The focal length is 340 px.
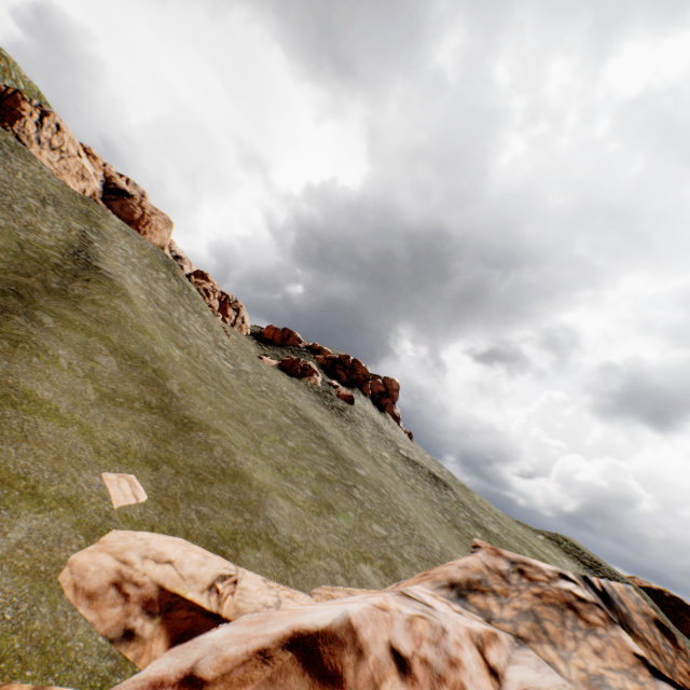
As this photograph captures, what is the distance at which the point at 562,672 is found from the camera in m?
5.66

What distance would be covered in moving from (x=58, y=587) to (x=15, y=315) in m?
10.4

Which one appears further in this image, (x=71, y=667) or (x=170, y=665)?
(x=71, y=667)

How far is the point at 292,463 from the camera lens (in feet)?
67.3

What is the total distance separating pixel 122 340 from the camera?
1670 centimetres

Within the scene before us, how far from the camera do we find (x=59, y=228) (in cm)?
2544

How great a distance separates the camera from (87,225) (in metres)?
30.4

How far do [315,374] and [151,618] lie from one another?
43.5m

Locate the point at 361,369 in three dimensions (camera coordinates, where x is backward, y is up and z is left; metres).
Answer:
(-59.22, -4.16, -2.87)

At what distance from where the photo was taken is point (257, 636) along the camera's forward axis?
11.8 ft

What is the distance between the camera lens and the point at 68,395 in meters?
11.2

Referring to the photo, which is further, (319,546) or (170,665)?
(319,546)

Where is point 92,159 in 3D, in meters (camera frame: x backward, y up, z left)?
(-61.94, 33.39, 45.39)

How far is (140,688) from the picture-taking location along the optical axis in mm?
3066

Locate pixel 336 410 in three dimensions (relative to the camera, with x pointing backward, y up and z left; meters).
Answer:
(-43.75, -8.27, 1.03)

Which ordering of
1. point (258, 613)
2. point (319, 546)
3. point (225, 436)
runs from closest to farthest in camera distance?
point (258, 613)
point (319, 546)
point (225, 436)

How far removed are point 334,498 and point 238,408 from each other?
329 inches

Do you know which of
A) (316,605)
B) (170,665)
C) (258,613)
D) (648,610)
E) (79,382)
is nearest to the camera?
(170,665)

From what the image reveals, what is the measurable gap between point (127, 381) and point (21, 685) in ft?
37.0

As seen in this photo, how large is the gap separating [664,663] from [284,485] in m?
13.6

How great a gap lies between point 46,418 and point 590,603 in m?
14.0

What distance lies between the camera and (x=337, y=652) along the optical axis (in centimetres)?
357

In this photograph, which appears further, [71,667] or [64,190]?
[64,190]
